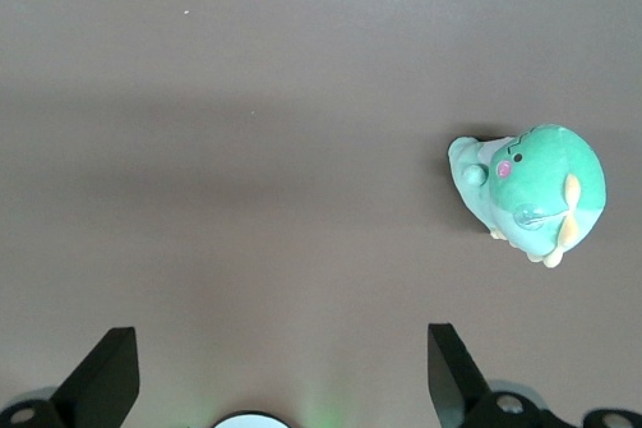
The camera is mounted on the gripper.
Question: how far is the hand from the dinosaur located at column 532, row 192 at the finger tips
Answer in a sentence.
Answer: The separation between the fingertips and the dinosaur located at column 532, row 192 measures 34.4 centimeters.

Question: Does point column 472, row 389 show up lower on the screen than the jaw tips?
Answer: Yes.

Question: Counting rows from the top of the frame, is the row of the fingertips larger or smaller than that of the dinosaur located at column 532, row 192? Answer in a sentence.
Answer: The row number is larger for the fingertips.

